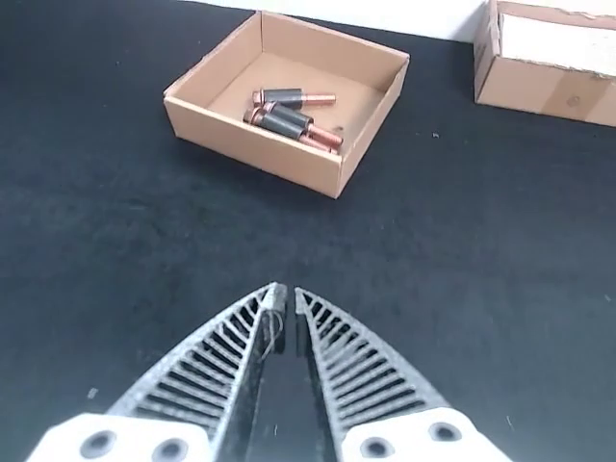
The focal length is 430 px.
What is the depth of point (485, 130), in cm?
40.1
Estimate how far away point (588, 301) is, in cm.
30.0
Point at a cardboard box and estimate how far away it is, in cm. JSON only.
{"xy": [274, 52], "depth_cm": 44.5}
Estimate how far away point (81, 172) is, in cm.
34.2
